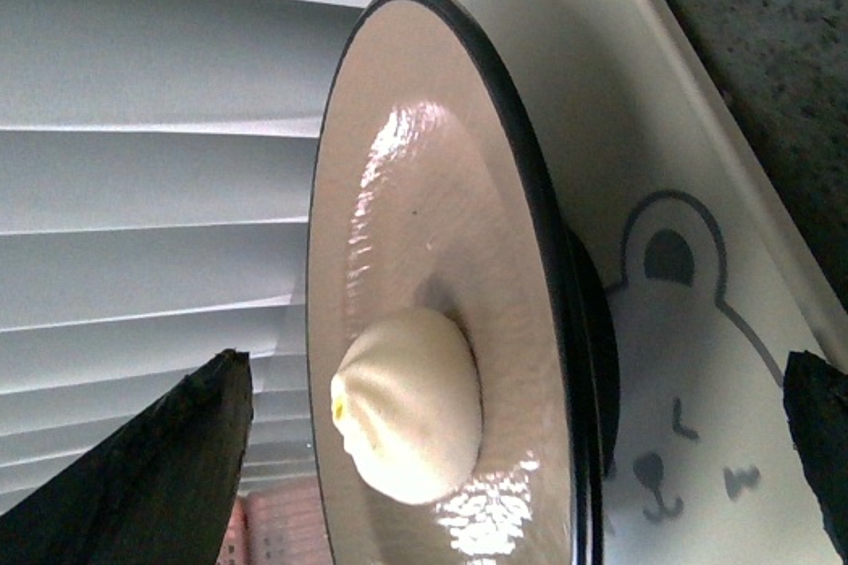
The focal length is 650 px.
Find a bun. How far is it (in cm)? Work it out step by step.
Location: (411, 404)
Edge pixels: (400, 310), (412, 505)
Apparent size = sqrt((412 - 400)^2 + (505 - 310)^2) = 195 px
True size ≈ 5.7 cm
Depth = focal length * true size / apparent size = 650 * 5.7 / 195 = 19.0 cm
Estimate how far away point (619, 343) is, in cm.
16.6
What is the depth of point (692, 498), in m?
0.142
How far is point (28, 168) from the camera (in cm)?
42.6
